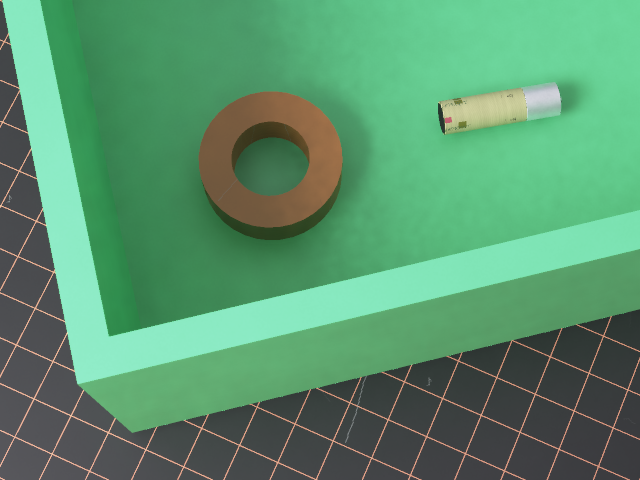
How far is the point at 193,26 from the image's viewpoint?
22.39 inches

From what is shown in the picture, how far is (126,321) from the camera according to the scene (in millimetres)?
480

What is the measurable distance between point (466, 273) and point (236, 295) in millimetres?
144

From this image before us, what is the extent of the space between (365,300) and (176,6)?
212 mm

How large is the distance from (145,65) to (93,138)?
0.058 m

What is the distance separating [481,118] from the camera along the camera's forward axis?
544 mm

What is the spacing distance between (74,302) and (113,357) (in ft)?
0.072

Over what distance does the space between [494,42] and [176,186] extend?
0.495 ft

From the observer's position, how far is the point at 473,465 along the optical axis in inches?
20.54

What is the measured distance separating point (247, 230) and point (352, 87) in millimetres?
80

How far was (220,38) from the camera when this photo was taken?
567 millimetres

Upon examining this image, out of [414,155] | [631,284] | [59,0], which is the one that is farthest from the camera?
[414,155]

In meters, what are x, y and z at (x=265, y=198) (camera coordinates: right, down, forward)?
(-0.022, -0.017, 0.528)

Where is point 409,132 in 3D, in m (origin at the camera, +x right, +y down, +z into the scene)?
(0.038, -0.046, 0.555)

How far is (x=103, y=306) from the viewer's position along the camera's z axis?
0.418 metres

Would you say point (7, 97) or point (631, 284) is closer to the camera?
point (631, 284)

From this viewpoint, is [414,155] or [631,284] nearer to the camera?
[631,284]

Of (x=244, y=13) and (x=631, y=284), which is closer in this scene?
(x=631, y=284)

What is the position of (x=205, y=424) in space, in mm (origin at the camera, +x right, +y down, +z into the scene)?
(-46, 74, 527)

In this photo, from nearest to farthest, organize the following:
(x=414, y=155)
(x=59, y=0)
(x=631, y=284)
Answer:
(x=631, y=284) < (x=59, y=0) < (x=414, y=155)

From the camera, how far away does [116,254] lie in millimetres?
502

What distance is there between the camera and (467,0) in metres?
0.572

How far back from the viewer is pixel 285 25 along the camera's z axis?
0.569 meters
